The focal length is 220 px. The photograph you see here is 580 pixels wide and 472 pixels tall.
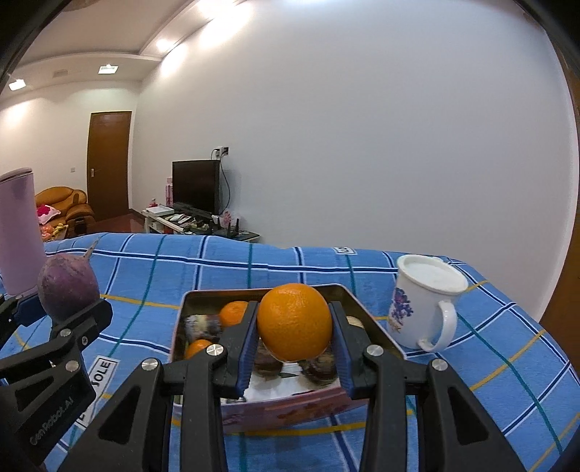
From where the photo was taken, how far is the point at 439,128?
0.81 metres

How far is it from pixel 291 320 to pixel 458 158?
1.18 metres

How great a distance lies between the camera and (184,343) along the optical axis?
18.4 cm

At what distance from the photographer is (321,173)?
1.27m

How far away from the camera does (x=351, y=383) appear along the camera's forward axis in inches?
2.54

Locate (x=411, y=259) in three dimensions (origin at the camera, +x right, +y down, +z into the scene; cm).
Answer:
(15.9, 1.2, 26.8)

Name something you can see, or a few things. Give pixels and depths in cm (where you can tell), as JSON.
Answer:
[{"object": "white flowered mug", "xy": [424, 305], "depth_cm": 21.0}, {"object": "tin box", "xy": [286, 406], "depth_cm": 12.9}, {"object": "purple vegetable", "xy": [67, 290]}]

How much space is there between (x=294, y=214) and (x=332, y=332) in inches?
53.98

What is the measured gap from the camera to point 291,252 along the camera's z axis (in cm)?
35.0

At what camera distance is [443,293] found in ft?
0.64

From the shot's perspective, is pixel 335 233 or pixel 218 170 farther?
pixel 218 170

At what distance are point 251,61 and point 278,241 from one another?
1.51 meters

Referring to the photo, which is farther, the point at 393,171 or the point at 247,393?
the point at 393,171

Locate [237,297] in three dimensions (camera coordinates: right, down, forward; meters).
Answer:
(-0.064, 0.056, 0.256)

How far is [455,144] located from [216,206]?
5.541ft

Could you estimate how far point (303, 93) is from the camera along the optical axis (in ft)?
3.88

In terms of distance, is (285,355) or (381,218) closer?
(285,355)

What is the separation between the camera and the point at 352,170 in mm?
1158
